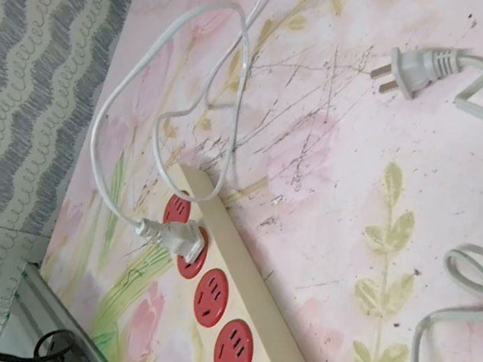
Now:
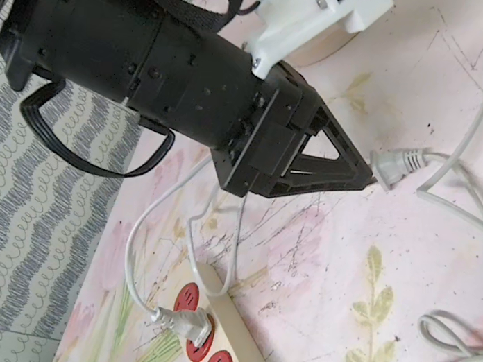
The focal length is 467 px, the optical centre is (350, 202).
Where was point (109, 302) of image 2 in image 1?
[98, 202]
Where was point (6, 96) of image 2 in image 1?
out of view
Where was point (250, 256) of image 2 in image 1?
[248, 164]
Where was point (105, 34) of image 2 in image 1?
moved
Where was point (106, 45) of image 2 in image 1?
moved
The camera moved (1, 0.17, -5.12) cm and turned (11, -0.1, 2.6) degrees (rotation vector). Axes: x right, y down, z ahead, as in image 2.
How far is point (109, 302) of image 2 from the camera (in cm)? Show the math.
Same point in image 1: (98, 202)
Lens distortion: small, but non-square pixels can throw off triangulation
Estimated depth ≈ 61.0 cm
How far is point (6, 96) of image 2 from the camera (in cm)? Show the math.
Same point in image 1: out of view, so can't triangulate
Estimated depth ≈ 66.7 cm
